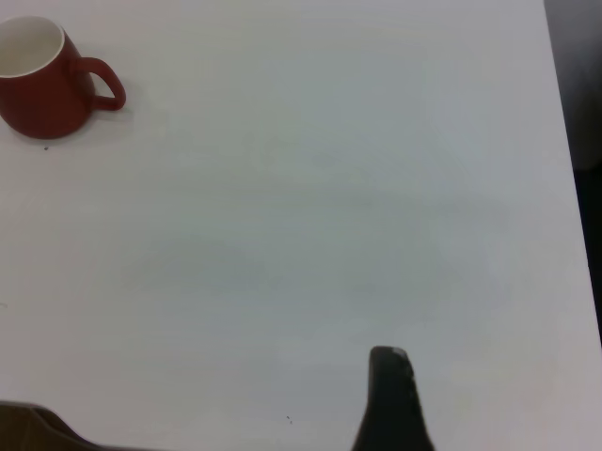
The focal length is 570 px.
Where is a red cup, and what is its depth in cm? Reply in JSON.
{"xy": [42, 80], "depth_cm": 50.6}
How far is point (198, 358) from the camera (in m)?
0.472
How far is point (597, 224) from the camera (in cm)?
73.0
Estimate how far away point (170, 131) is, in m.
0.584
